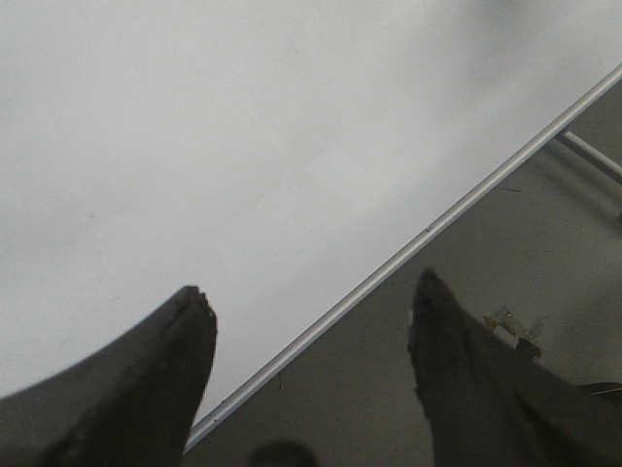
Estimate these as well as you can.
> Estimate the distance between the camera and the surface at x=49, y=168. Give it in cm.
approximately 30.4 cm
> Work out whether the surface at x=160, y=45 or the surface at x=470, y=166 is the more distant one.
the surface at x=470, y=166
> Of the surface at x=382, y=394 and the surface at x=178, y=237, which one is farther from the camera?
the surface at x=382, y=394
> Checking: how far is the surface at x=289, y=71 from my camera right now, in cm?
approximately 35.8 cm
